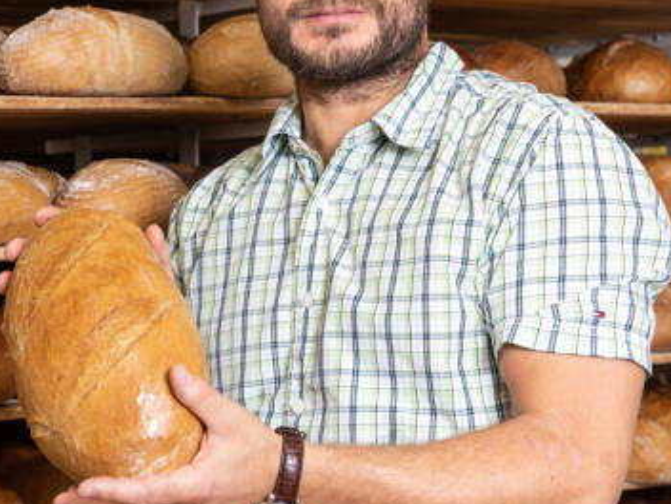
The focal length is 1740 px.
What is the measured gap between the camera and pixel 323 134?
2.01 meters

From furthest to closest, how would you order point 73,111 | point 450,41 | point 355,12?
point 450,41 > point 73,111 > point 355,12

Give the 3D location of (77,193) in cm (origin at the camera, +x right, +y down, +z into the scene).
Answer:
(-43, -10, 287)

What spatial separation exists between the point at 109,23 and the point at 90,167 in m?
0.24

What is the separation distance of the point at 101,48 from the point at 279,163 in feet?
2.92

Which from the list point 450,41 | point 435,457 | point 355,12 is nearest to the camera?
point 435,457

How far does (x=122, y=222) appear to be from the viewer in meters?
1.87

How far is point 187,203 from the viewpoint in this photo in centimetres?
217

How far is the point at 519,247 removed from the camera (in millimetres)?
1776

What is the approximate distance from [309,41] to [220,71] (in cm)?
106

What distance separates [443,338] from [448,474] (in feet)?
0.86

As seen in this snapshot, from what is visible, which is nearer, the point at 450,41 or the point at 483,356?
the point at 483,356

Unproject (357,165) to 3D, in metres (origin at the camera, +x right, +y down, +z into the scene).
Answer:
(0.02, -0.10, 1.96)

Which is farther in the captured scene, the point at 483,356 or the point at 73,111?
the point at 73,111

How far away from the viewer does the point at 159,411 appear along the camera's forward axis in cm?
158

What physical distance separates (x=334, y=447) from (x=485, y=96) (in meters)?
0.55

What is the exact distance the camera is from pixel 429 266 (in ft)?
6.01

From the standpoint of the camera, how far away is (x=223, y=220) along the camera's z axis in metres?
2.07

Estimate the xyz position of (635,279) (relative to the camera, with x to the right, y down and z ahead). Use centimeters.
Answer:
(29, 3, 175)

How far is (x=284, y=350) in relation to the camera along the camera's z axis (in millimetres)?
1924

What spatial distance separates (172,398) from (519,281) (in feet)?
1.25

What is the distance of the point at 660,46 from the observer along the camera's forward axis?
4.54 metres
